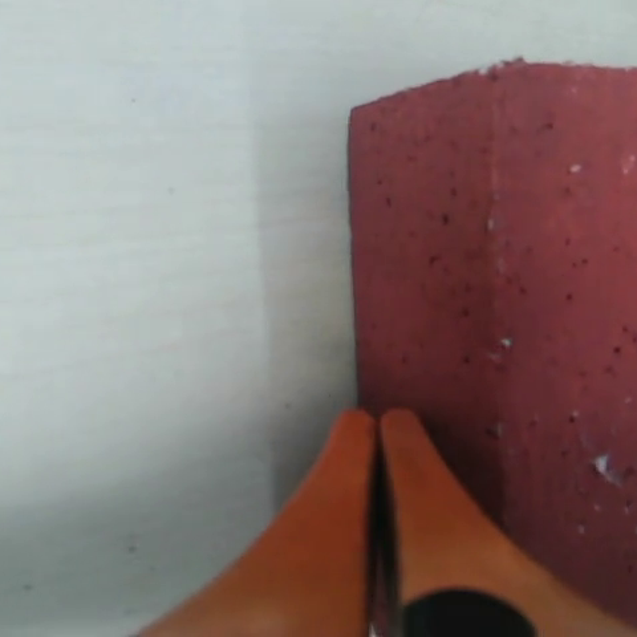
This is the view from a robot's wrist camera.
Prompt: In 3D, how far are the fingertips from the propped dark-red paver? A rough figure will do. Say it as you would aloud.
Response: Two inches.

